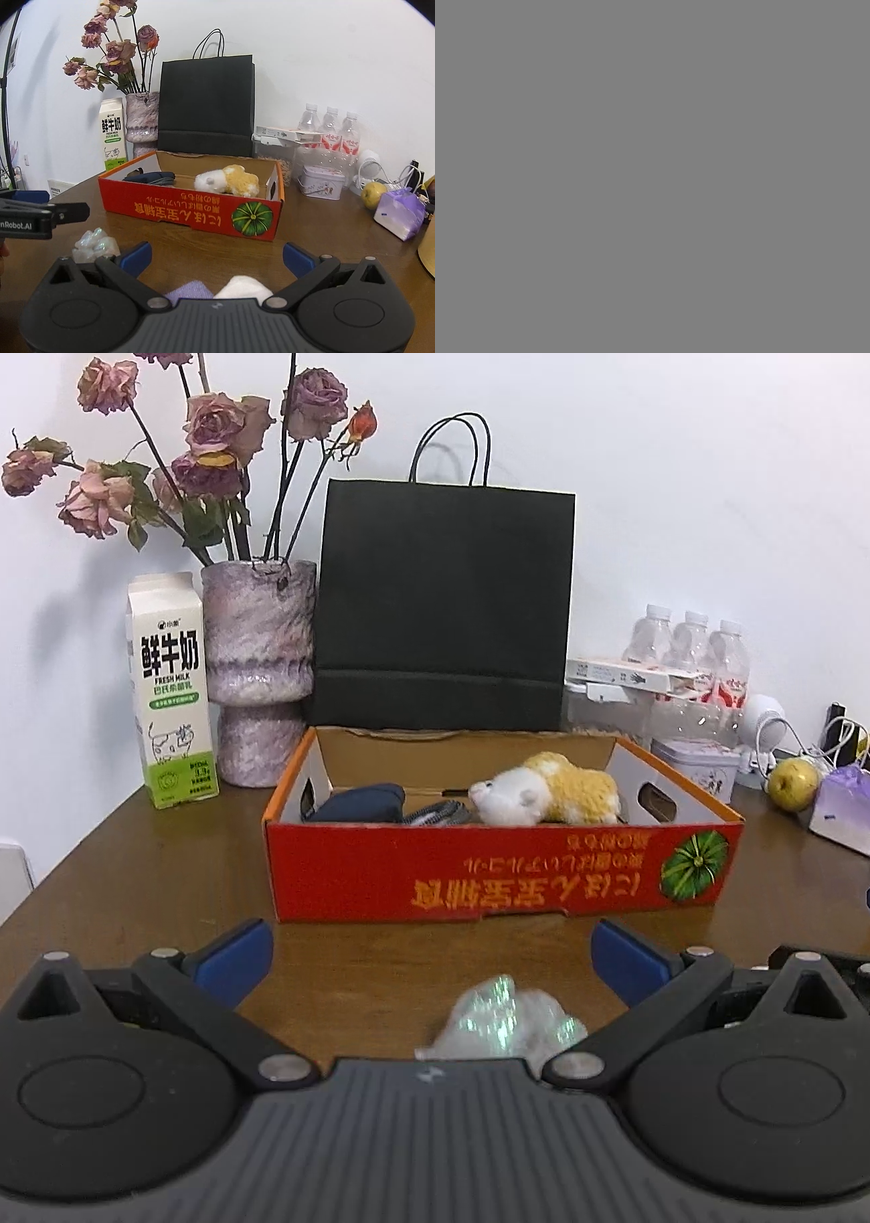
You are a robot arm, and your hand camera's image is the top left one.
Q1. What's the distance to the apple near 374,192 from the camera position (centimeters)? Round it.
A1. Approximately 36 cm

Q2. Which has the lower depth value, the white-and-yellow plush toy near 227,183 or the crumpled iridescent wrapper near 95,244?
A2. The crumpled iridescent wrapper

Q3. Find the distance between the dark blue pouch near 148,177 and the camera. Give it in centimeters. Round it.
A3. Approximately 38 cm

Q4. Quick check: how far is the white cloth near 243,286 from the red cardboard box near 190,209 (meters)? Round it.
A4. Approximately 0.15 m

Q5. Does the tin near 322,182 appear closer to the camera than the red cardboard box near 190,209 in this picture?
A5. No

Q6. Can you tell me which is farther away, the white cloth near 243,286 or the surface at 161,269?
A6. The surface at 161,269

